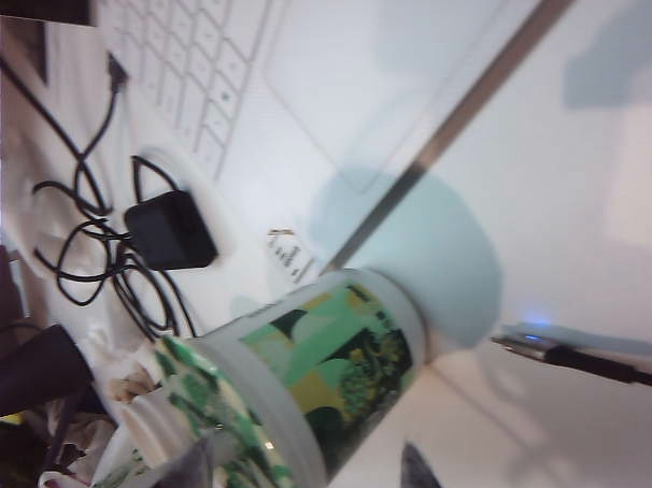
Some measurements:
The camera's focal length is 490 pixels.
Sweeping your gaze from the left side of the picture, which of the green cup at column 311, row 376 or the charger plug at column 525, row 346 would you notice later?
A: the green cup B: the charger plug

B: the charger plug

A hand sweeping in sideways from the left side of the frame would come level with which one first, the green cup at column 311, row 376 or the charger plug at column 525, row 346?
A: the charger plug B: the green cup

B: the green cup

